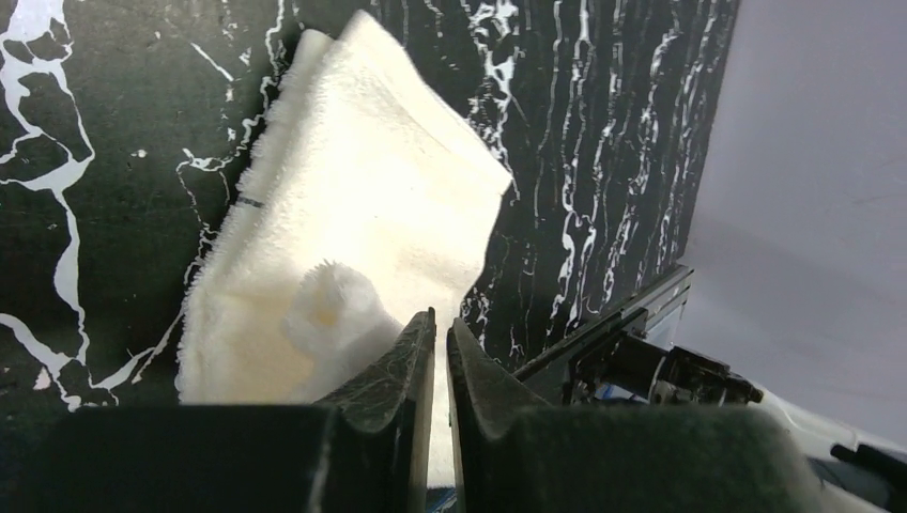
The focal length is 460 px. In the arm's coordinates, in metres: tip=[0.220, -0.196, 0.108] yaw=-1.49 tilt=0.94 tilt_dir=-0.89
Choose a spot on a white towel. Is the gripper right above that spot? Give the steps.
White towel: at (372, 184)
Where the gripper would land: (313, 261)
Gap right in the image ≈ 0.038 m
Gap up in the image ≈ 0.025 m
Image right, in the arm's axes = (cos(yaw), sin(yaw)) = (cos(-1.49), sin(-1.49)) = (0.081, -0.997)
Image up, in the arm's axes = (-sin(yaw), cos(yaw)) = (0.997, 0.081)
Move = gap right × image right + gap up × image up = 0.038 × (0.081, -0.997) + 0.025 × (0.997, 0.081) = (0.028, -0.036) m
New position = tip + move = (0.220, -0.196) + (0.028, -0.036) = (0.248, -0.232) m
Distance to move = √(0.028² + (-0.036)²) = 0.046 m
Lined up (within 0.02 m)? 0.046 ≥ 0.02, so no
